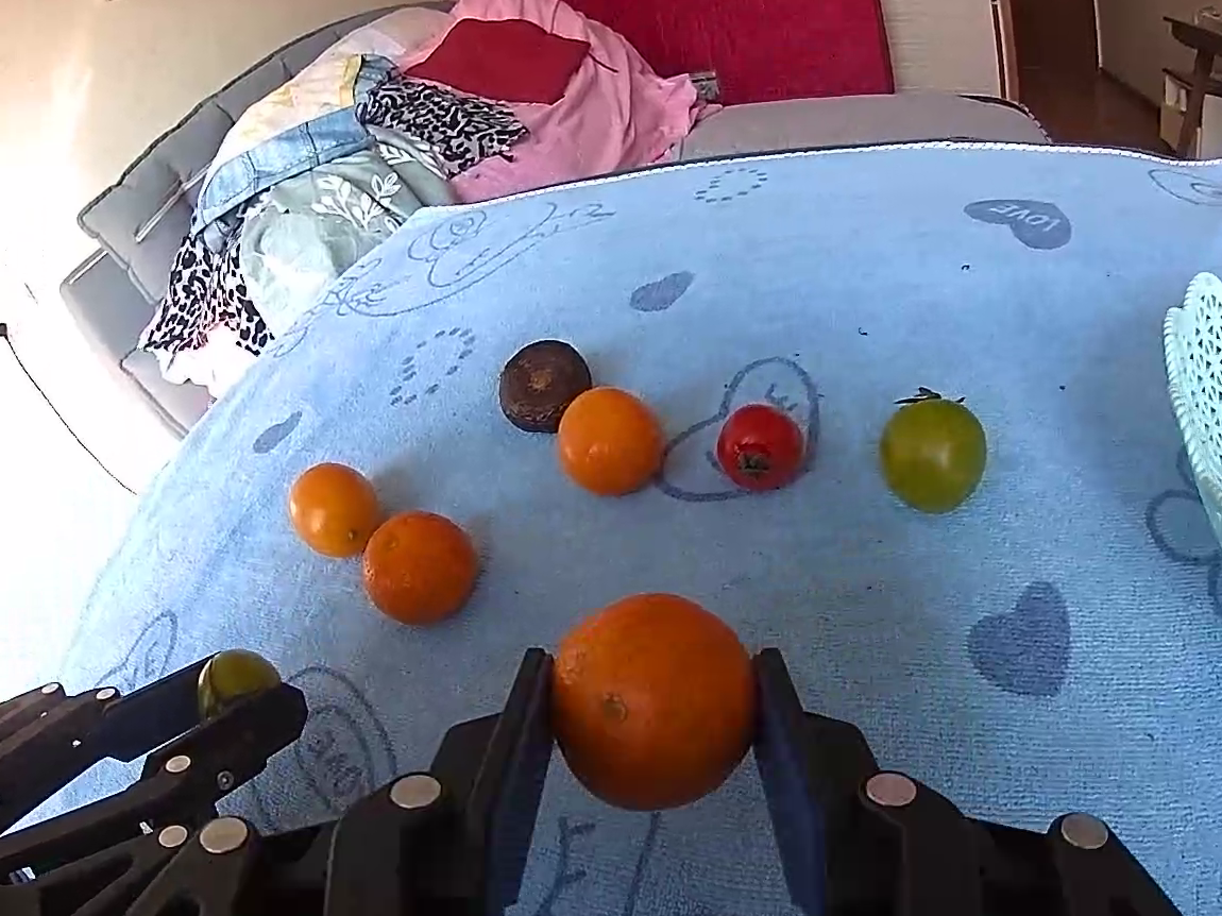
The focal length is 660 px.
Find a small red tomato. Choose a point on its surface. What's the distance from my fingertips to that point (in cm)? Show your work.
Where the fingertips would meet: at (652, 686), depth: about 12.9 cm
Small red tomato: at (758, 448), depth: about 20.7 cm
Forward = object depth - fingertip depth = 20.7 - 12.9 = 7.8 cm
Right of the fingertips: about 3.5 cm
Down from the fingertips: about -5.5 cm
Total distance = sqrt(forward^2 + right^2 + down^2) = sqrt(7.8^2 + 3.5^2 + (-5.5)^2) = 10.2 cm
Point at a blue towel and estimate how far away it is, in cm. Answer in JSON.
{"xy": [1058, 645], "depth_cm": 15.2}
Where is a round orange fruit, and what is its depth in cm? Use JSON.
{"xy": [651, 679], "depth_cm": 10.3}
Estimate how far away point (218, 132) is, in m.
1.307
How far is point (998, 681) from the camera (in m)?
0.152
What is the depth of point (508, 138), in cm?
118.2
